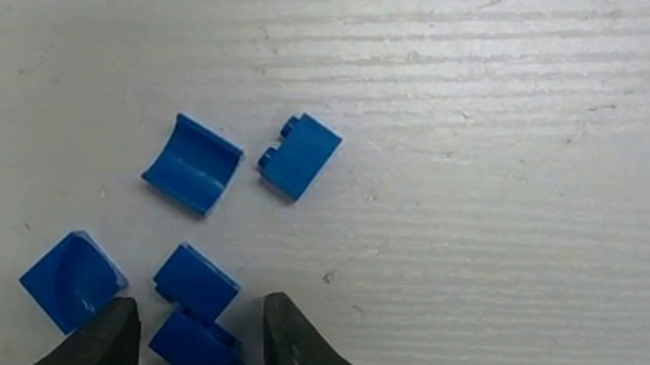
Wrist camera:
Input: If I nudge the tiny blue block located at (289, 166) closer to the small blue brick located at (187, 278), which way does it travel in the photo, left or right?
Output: left
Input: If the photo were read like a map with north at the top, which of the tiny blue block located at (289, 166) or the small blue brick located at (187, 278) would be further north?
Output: the tiny blue block
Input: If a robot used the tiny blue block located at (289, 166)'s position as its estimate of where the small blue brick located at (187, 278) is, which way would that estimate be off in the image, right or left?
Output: right
